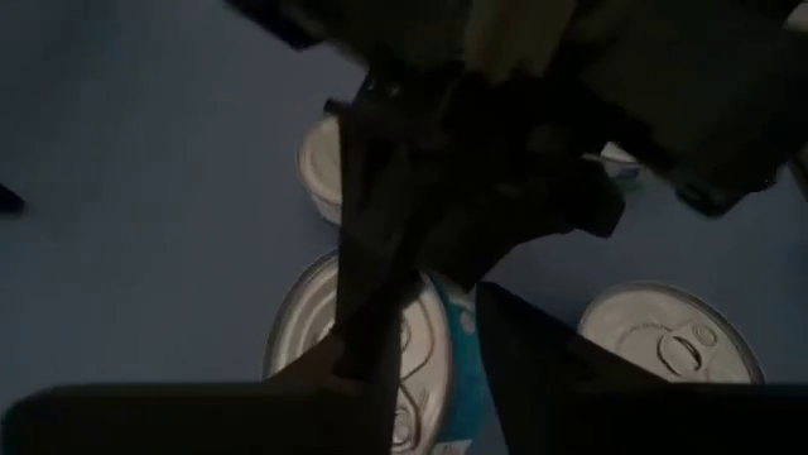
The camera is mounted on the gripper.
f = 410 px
What's the offset between my fingertips and the tin at [647, 321], per axis of my own frame?
(A) right: 109 millimetres, up: 56 millimetres, forward: 78 millimetres (B) left: 109 millimetres, up: 56 millimetres, forward: 78 millimetres (C) left: 109 millimetres, down: 56 millimetres, forward: 78 millimetres (D) right: 109 millimetres, down: 56 millimetres, forward: 78 millimetres
Answer:
(D)
